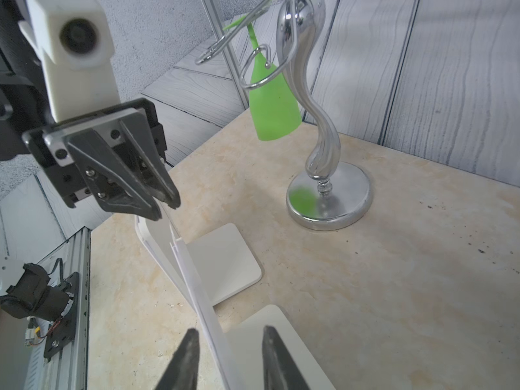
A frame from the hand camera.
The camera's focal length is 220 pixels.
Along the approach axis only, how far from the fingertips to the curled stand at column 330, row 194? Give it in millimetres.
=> 294
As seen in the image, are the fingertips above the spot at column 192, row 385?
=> yes
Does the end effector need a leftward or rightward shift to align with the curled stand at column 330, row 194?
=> right
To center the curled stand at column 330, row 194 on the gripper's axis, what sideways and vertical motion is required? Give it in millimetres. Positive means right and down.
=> 171, 65
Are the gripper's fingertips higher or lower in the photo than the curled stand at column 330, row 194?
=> lower
